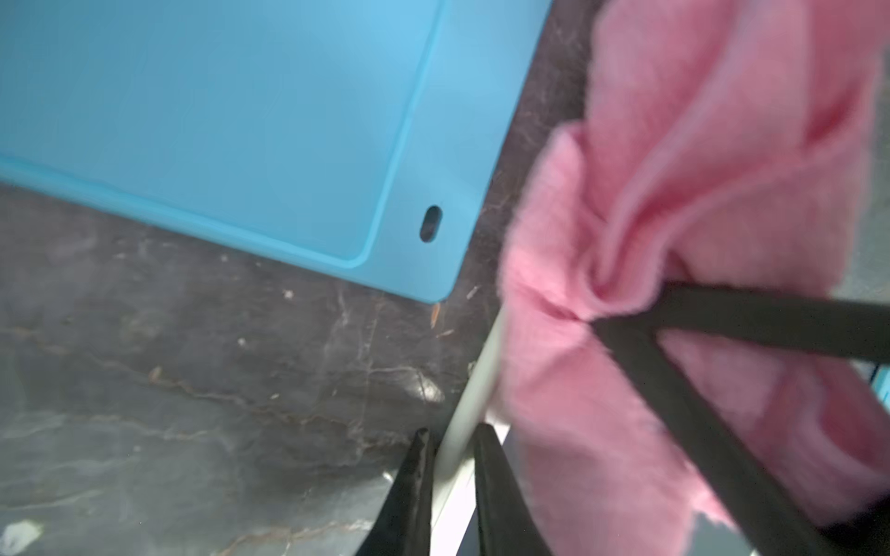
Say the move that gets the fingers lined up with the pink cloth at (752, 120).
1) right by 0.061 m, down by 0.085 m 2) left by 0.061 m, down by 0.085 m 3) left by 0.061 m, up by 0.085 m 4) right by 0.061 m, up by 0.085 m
4)
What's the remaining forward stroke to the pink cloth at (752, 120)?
0.006 m
